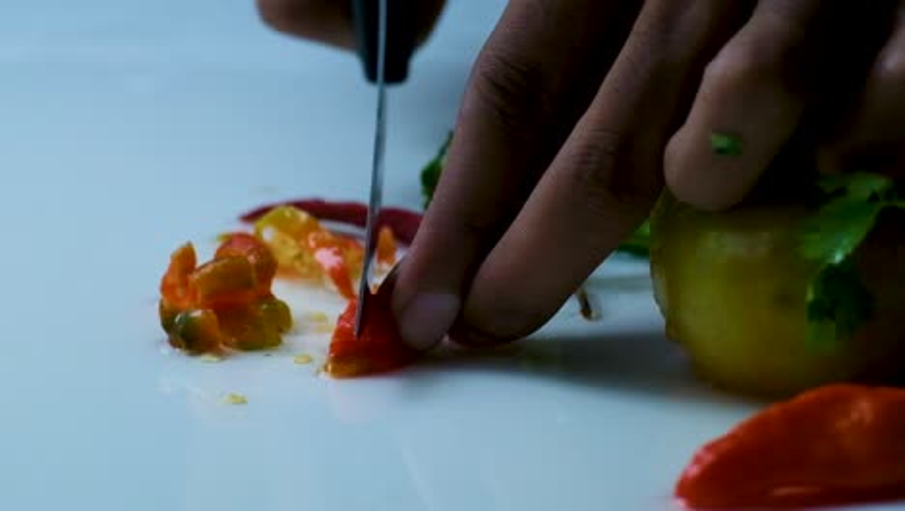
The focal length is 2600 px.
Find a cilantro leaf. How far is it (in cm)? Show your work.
Position in the image: (838, 304)
Opposite edges: (822, 345), (851, 264)
Size in pixels = √((851 - 822)² + (345 - 264)²) = 86 px
Actual size ≈ 1.7 cm
Depth = focal length · actual size / size in pixels = 2600 · 1.7 / 86 = 51.4 cm
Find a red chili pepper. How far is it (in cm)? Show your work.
Position in the image: (349, 215)
Opposite edges: (242, 215), (420, 223)
Size in pixels = √((420 - 242)² + (223 - 215)²) = 178 px
Actual size ≈ 4.5 cm
Depth = focal length · actual size / size in pixels = 2600 · 4.5 / 178 = 65.7 cm
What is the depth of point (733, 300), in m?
0.52
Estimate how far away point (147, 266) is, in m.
0.62
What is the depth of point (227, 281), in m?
0.57
